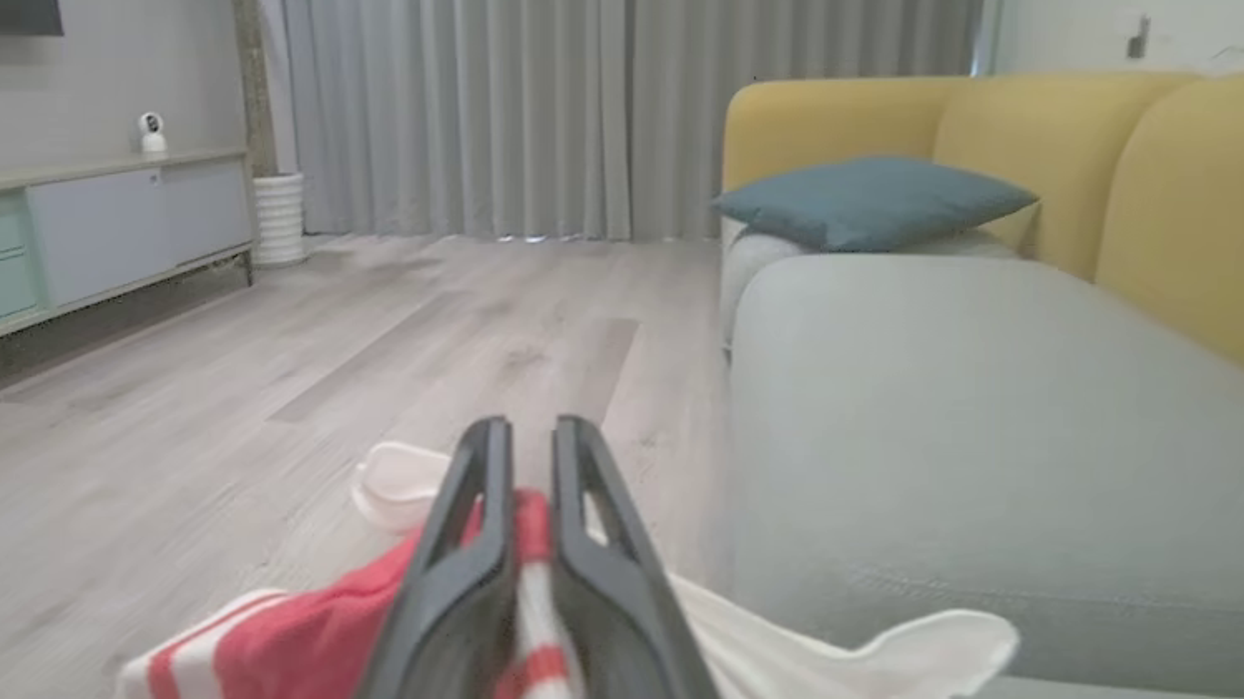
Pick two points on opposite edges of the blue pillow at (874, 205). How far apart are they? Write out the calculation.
Real span ≈ 63.0 cm
Endpoints: (716, 205), (1028, 205)
Span in pixels = 1028 - 716 = 312 px
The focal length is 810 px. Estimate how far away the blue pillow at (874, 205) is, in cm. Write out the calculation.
Distance = focal length × real span / span in pixels = 810 × 63.0 / 312 = 163.6 cm
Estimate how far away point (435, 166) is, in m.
3.92
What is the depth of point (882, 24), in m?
3.33
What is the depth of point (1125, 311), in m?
1.14
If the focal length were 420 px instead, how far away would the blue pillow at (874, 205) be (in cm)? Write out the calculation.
Distance = focal length × real span / span in pixels = 420 × 63.0 / 312 = 84.8 cm
